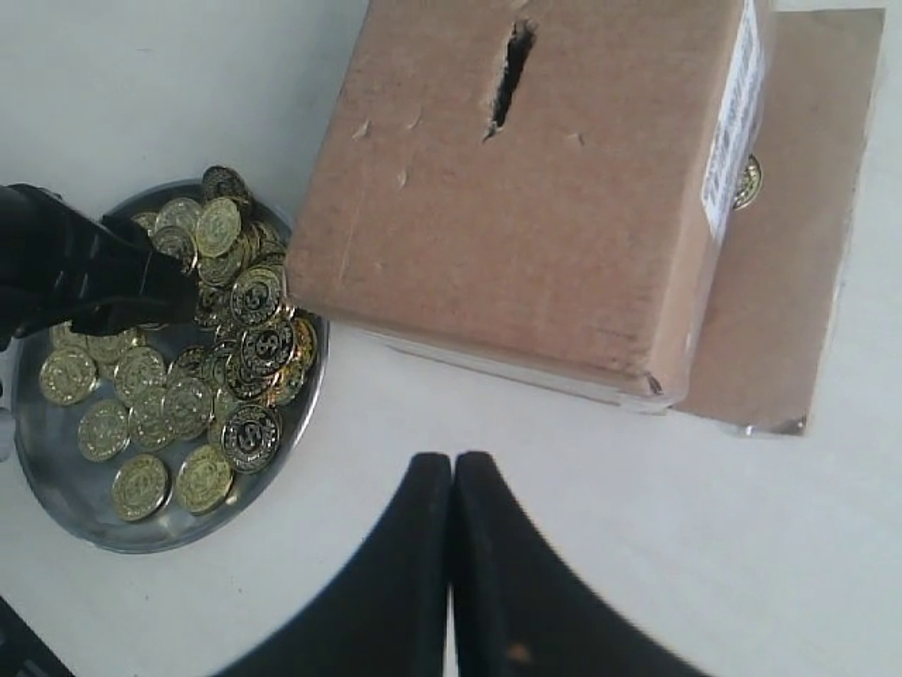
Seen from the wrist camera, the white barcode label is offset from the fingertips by 102 millimetres to the right.
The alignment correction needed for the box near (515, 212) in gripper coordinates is 21 millimetres to the right and 26 millimetres up.
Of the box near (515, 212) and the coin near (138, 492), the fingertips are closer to the box.
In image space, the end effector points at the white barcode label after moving up.
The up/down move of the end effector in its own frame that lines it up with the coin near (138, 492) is 139 millimetres down.
